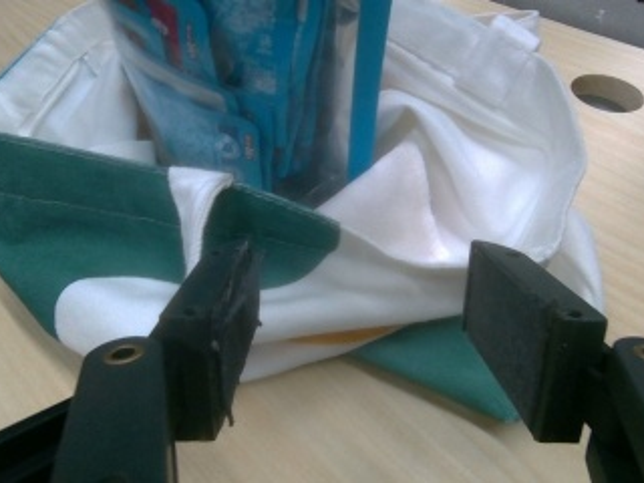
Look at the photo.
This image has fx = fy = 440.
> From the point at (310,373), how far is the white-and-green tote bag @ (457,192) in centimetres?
10.6
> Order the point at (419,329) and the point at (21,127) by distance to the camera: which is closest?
point at (419,329)
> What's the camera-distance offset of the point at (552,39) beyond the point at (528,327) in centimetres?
29.2
